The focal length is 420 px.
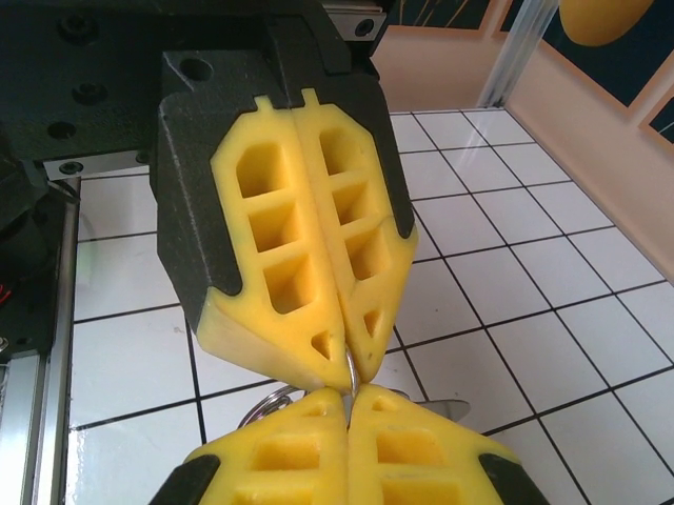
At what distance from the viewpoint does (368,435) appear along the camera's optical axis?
6.9cm

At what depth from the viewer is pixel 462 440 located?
0.067 meters

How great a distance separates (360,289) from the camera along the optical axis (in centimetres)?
9.2

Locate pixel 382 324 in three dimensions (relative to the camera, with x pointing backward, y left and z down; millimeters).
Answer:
(-94, -10, 15)

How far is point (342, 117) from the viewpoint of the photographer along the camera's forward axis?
9.3 centimetres

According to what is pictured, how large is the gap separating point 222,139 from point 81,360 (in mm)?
364

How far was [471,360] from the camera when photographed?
426 millimetres

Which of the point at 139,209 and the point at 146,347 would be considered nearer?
the point at 146,347

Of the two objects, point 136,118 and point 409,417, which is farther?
point 136,118

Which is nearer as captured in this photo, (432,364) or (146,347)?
(146,347)

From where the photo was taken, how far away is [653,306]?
0.516 m

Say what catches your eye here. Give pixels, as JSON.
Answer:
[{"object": "round silver ring", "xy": [266, 400]}, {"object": "flat silver blade", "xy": [437, 408]}]

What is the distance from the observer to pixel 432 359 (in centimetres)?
41.9

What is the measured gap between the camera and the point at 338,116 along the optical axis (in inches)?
3.65

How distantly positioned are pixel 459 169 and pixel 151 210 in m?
0.436

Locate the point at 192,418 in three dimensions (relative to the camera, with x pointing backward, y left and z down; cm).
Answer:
(-34.6, 12.1, 13.5)

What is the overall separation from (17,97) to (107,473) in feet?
1.057

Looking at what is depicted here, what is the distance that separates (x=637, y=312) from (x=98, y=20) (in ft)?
1.989
